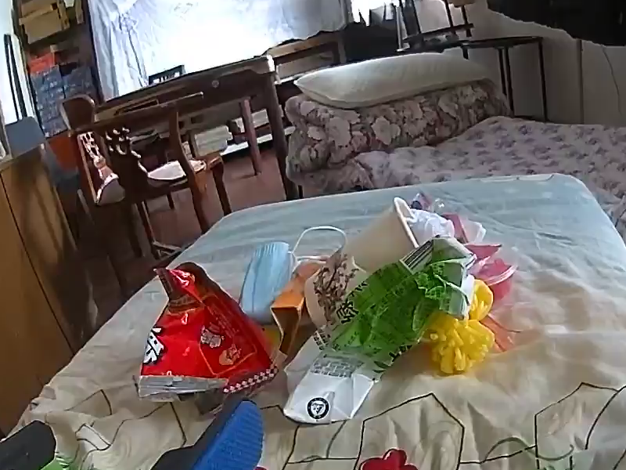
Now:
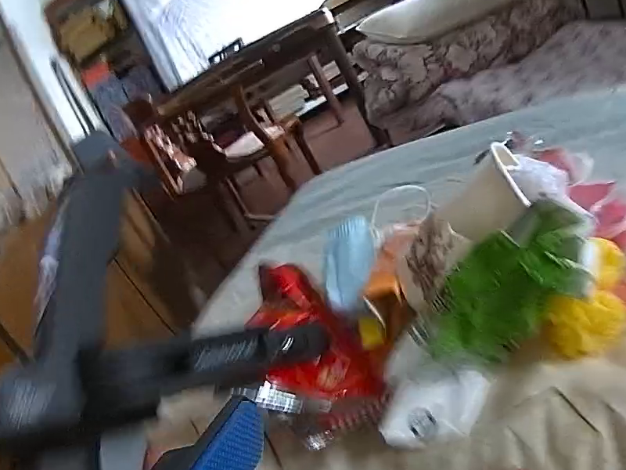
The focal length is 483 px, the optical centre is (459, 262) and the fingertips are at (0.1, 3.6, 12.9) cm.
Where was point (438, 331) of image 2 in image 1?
[338, 334]
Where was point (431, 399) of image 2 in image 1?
[327, 388]
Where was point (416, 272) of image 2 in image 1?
[320, 294]
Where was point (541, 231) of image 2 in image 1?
[432, 261]
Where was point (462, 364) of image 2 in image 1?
[355, 366]
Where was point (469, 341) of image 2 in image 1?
[366, 340]
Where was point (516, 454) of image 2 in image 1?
[394, 438]
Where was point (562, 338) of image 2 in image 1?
[440, 356]
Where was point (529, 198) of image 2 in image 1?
[422, 239]
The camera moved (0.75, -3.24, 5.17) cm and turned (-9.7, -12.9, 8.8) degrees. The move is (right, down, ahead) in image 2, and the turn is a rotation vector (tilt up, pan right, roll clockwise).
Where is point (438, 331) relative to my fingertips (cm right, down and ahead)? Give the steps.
Same point in image 1: (338, 334)
Lens distortion: small
Corrected for the turn = (338, 334) rotated by (9.7, 12.9, -8.8) degrees = (455, 260)
Disparity in y = 260 - 331 = -71 px
Pixels from centre = 260 - 262 = -2 px
Depth = (focal length * move down - pixels from centre * move ahead) / disparity = (483 * (-3.24) - (-2) * 5.17) / (-71) = (-1564.92 - (-10.34)) / (-71) = -1554.58 / (-71) = 21.9 cm
Right of the camera = (x - centre x) * depth / focal length = (438 - 459) * 21.9 / 483 = -1.0 cm
Down from the camera = (y - centre y) * depth / focal length = (331 - 262) * 21.9 / 483 = 3.1 cm
From the fingertips = (right, down, depth) - fingertips = (-1.0, 3.1, 21.9) - (0.1, 3.6, 12.9) = (-1.1, -0.5, 9.0) cm
Between the fingers? no
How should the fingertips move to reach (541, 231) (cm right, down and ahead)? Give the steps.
Same point in image 1: (432, 261)
Lens distortion: small
Corrected for the turn = (432, 261) rotated by (9.7, 12.9, -8.8) degrees = (536, 174)
Disparity in y = 174 - 231 = -57 px
Pixels from centre = 174 - 262 = -88 px
Depth = (focal length * move down - pixels from centre * move ahead) / disparity = (483 * (-3.24) - (-88) * 5.17) / (-57) = (-1564.92 - (-454.96)) / (-57) = -1109.96 / (-57) = 19.5 cm
Right of the camera = (x - centre x) * depth / focal length = (541 - 459) * 19.5 / 483 = 3.3 cm
Down from the camera = (y - centre y) * depth / focal length = (231 - 262) * 19.5 / 483 = -1.3 cm
From the fingertips = (right, down, depth) - fingertips = (3.3, -1.3, 19.5) - (0.1, 3.6, 12.9) = (3.2, -4.9, 6.6) cm
Between the fingers? no
